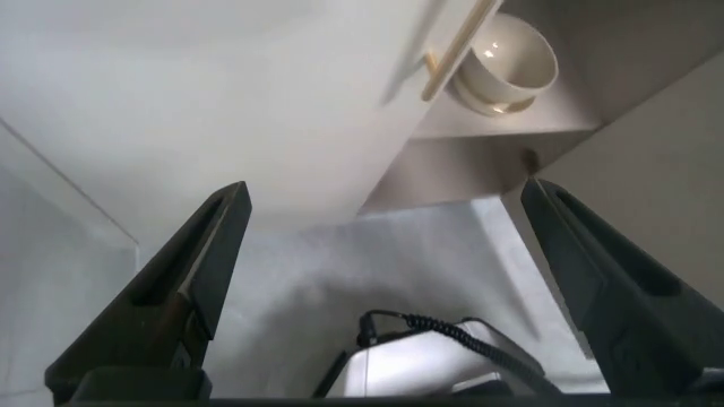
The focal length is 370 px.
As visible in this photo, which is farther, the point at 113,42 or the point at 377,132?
the point at 377,132

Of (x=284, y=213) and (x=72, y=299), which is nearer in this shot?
(x=72, y=299)

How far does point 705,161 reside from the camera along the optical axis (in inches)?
19.68

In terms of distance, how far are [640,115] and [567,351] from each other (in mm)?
641

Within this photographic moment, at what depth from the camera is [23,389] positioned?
0.354 meters

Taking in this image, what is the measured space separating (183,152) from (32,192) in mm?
169

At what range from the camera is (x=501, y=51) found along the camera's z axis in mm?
599

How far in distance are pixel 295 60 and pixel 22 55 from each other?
6.99 inches

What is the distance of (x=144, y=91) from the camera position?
0.952 feet

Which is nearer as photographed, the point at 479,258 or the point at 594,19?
the point at 594,19

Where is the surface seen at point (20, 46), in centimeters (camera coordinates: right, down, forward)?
(-21.3, -10.0, 22.9)

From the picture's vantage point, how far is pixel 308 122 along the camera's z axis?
39.1 cm

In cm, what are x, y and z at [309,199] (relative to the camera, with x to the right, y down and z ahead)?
(-8.6, -1.1, 61.6)

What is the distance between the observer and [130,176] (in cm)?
41.3

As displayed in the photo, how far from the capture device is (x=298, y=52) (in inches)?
11.40

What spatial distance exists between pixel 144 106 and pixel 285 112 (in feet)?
0.401

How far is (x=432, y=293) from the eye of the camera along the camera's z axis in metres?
0.879

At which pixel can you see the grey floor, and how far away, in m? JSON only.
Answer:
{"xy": [430, 260], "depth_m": 0.902}
